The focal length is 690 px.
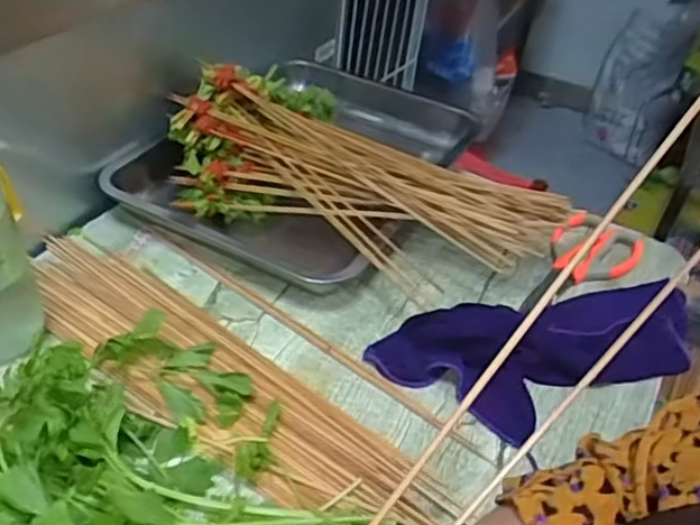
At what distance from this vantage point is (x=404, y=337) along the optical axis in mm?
582

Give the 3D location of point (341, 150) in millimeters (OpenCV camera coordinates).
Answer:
(-9, -116, 714)

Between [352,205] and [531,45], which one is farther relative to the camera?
[531,45]

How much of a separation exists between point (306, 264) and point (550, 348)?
0.769 ft

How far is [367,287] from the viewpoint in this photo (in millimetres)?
665

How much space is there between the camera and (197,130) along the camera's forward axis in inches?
28.69

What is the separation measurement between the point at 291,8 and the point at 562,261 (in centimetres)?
61.4

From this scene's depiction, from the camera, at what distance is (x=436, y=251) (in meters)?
0.72

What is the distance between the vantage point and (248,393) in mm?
531

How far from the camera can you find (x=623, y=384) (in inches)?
23.67

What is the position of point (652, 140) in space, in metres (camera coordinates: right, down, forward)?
(1.076, -0.435, 2.526)

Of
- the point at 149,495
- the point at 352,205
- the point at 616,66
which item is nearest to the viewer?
the point at 149,495

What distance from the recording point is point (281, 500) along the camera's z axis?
480mm

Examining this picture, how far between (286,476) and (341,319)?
0.576ft

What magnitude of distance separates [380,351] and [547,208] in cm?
21.9

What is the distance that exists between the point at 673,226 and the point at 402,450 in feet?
4.88

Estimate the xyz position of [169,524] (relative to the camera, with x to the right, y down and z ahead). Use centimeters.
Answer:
(-11.3, 16.5, 42.8)

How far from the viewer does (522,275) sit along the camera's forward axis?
69.9cm

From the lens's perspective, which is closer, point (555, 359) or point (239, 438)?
point (239, 438)

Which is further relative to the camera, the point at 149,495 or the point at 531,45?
the point at 531,45

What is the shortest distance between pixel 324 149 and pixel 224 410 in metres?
0.29

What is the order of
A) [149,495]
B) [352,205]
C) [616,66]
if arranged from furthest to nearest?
[616,66] > [352,205] > [149,495]

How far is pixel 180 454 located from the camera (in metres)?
0.50
